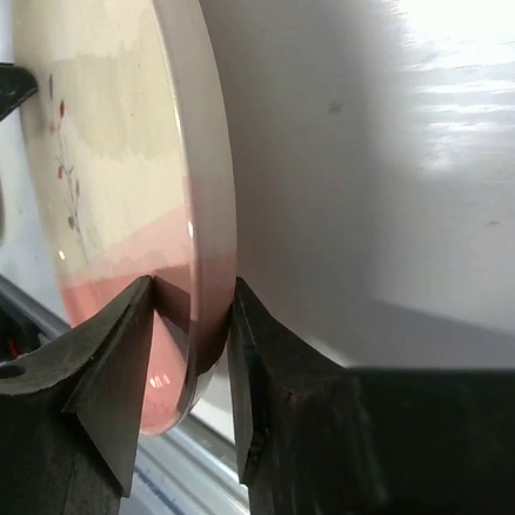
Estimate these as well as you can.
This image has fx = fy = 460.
The plate at (126,133) is positioned to the gripper's left.
The gripper's remaining advance to be level with the plate at (126,133) is 0.060 metres.
